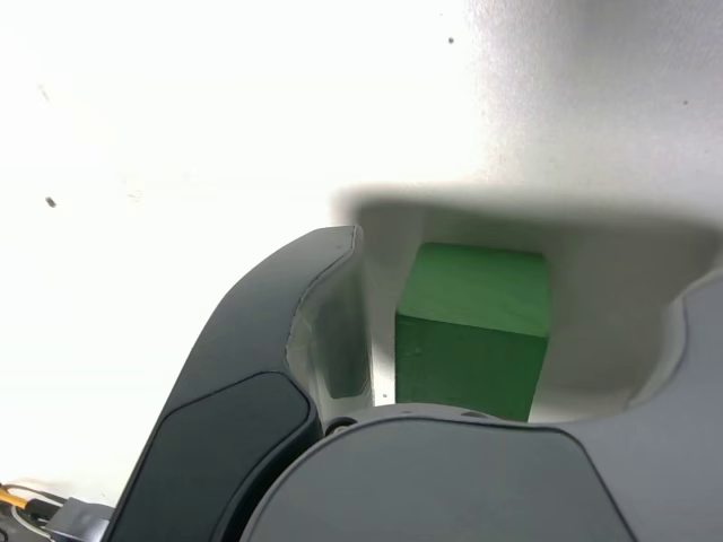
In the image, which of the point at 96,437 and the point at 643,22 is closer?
the point at 643,22

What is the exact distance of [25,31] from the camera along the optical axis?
149mm

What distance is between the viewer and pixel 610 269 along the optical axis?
0.134 metres

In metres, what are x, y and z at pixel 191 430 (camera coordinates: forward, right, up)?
(0.068, -0.026, -0.025)

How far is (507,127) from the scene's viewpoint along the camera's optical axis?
120mm

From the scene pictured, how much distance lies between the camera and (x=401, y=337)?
0.399ft

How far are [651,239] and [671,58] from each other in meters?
0.048

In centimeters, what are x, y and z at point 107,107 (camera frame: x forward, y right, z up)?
(15.6, -9.0, 5.9)

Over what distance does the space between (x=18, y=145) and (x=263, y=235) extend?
0.366ft

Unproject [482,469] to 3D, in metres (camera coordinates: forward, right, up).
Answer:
(0.054, 0.015, -0.024)

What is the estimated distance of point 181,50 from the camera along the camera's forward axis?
136mm

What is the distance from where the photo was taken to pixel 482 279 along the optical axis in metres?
0.128

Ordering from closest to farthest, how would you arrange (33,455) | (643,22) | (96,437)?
(643,22)
(96,437)
(33,455)

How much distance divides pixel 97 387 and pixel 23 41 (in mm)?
204

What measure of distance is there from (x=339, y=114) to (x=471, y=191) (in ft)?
0.151

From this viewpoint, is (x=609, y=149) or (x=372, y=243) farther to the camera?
(x=372, y=243)

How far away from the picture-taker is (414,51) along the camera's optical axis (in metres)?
0.117

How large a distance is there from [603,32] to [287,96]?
0.085m

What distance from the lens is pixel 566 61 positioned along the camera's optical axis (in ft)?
0.353

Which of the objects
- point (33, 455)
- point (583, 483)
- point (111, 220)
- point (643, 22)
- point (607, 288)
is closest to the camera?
point (583, 483)

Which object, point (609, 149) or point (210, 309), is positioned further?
point (210, 309)

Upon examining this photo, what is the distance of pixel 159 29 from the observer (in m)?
0.134

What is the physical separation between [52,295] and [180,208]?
118 mm
